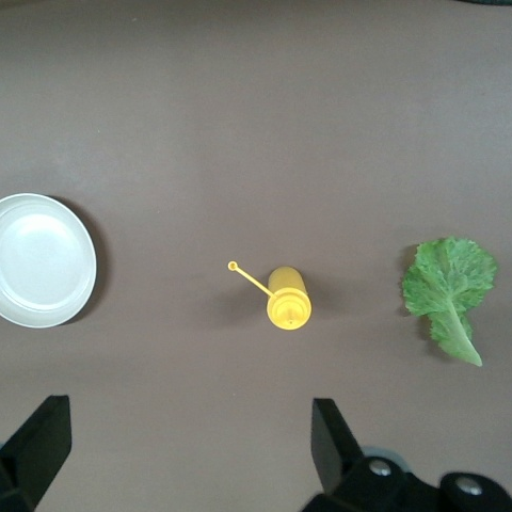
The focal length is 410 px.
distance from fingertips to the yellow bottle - 0.286 m.
